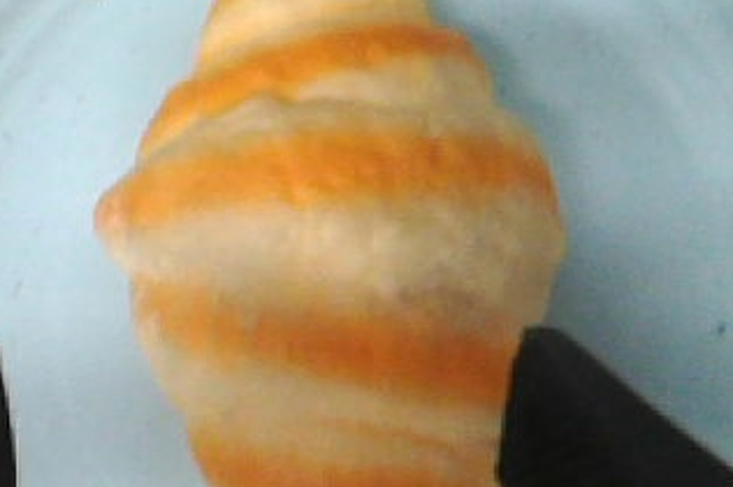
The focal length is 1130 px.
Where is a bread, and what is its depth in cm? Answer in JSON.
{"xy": [332, 223], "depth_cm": 18.3}
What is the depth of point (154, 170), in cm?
19.6
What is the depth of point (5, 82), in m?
0.228
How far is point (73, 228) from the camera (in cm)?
22.5
